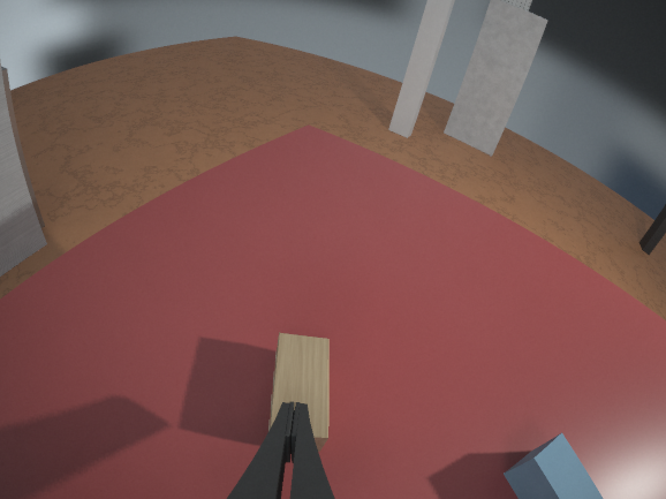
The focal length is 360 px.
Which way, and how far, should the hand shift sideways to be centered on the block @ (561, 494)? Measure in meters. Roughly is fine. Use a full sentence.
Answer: I need to move sideways to line up with the block @ (561, 494), and the move is 0.16 m right.
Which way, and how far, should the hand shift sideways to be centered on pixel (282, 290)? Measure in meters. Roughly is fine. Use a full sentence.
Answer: I need to move sideways to line up with pixel (282, 290), and the move is 0.02 m left.
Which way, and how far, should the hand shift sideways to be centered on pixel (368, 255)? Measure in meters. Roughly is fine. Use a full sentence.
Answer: I need to move sideways to line up with pixel (368, 255), and the move is 0.06 m right.
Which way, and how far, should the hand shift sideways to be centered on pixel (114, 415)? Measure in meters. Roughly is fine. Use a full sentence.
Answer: I need to move sideways to line up with pixel (114, 415), and the move is 0.12 m left.
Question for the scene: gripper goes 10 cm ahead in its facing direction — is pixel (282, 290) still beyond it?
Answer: yes
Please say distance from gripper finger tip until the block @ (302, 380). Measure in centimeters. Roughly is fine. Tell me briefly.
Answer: Straight-line range from the fingertips to the block @ (302, 380): 3 cm.
